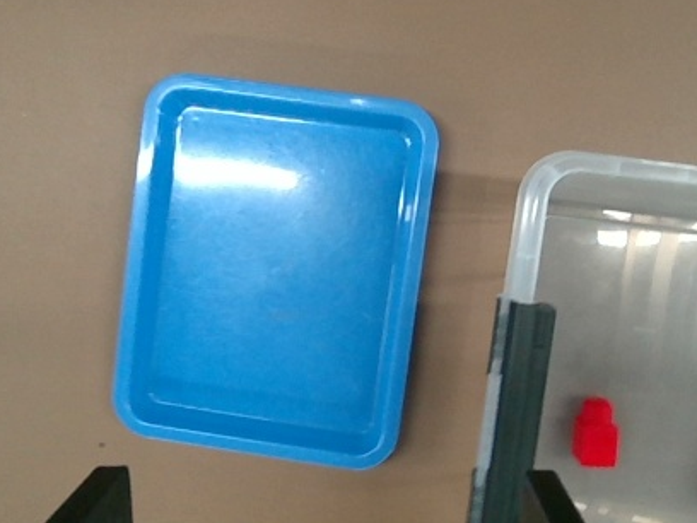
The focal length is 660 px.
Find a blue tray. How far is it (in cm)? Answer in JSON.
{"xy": [277, 286], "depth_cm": 62.0}
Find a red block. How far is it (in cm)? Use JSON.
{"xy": [597, 434], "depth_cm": 57.8}
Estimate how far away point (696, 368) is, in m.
0.608
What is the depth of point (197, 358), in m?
0.629
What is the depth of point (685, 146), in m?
0.595
